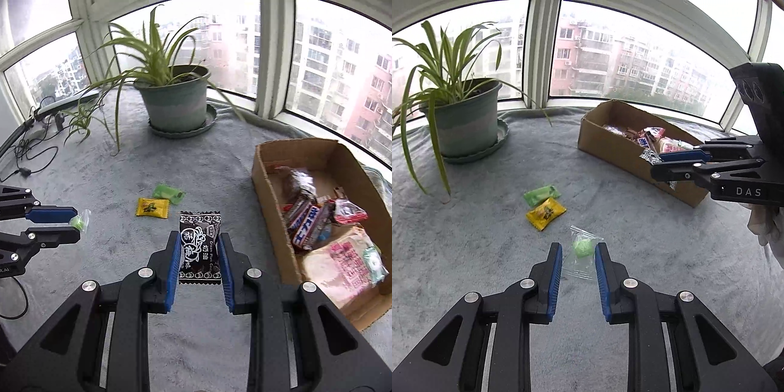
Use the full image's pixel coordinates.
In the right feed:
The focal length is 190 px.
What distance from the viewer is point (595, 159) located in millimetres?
331

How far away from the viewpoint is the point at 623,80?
0.469m

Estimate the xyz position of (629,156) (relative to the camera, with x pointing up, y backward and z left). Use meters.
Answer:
(0.065, -0.298, -0.069)

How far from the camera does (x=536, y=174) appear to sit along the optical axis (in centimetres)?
28.0

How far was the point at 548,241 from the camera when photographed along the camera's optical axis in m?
0.212

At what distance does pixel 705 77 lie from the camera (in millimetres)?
503

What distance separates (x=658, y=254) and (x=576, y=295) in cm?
11.9

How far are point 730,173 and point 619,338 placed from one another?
184 millimetres

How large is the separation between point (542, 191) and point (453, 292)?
17.9cm

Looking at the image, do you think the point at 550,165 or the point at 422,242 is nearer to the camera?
the point at 422,242

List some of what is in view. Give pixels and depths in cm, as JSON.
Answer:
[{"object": "green candy", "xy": [581, 248], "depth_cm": 12.3}, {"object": "green packet", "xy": [542, 194], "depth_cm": 25.1}, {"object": "yellow packet", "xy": [546, 213], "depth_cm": 22.6}, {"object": "potted spider plant", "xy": [464, 121], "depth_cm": 21.4}, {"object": "grey cloth", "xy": [461, 256], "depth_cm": 17.2}]

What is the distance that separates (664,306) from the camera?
0.064 m

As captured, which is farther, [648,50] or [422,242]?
[648,50]

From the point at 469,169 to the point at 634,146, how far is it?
270 mm

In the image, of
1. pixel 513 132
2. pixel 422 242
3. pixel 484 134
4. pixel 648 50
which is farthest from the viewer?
pixel 648 50

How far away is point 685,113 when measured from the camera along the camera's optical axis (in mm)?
631

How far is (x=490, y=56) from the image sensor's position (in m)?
0.298

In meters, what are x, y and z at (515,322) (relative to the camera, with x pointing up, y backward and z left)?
(-0.045, -0.050, 0.025)
